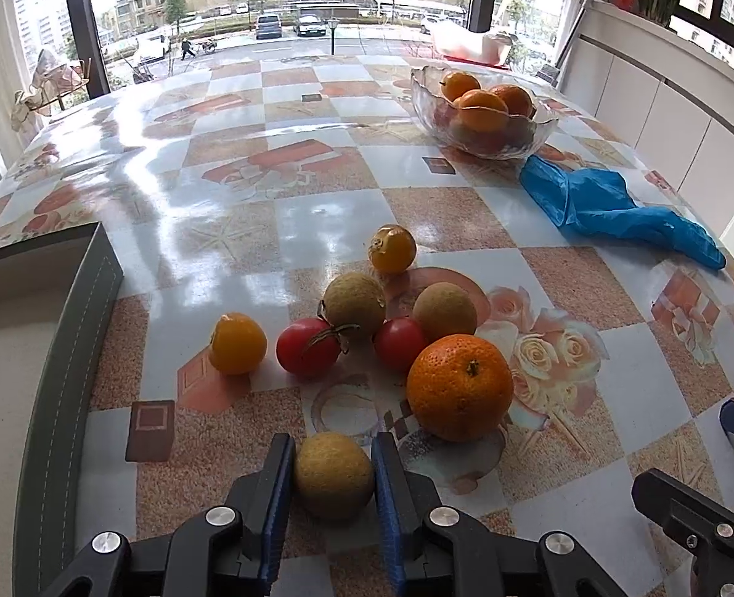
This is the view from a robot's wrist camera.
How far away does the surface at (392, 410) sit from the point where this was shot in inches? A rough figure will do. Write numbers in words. five inches
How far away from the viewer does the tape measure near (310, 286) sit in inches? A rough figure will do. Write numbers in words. can't see any tape measure
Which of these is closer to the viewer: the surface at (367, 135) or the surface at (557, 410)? the surface at (557, 410)
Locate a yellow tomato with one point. (236, 343)
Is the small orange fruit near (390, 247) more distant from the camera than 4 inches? yes
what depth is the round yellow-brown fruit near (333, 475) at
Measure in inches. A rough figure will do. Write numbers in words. four inches
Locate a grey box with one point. (64, 369)
